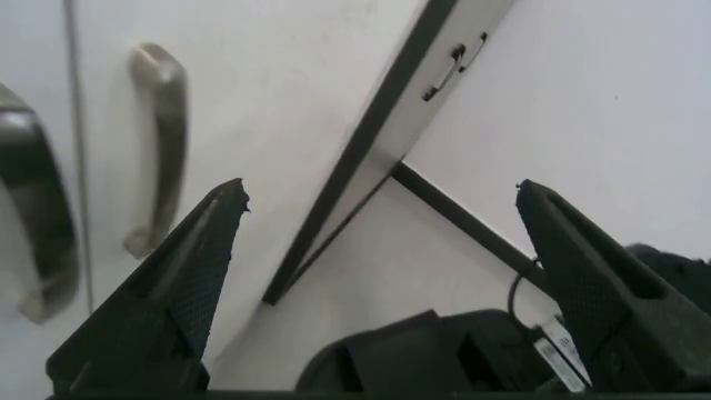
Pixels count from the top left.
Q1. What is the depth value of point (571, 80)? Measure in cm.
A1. Around 99.9 cm.

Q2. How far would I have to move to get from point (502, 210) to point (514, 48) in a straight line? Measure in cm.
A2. Around 48.2 cm.

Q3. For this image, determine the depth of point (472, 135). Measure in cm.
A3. Around 111.4 cm.

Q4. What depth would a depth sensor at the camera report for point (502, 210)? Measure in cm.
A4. Around 116.5 cm.

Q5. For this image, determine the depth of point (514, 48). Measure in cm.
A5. Around 99.1 cm.

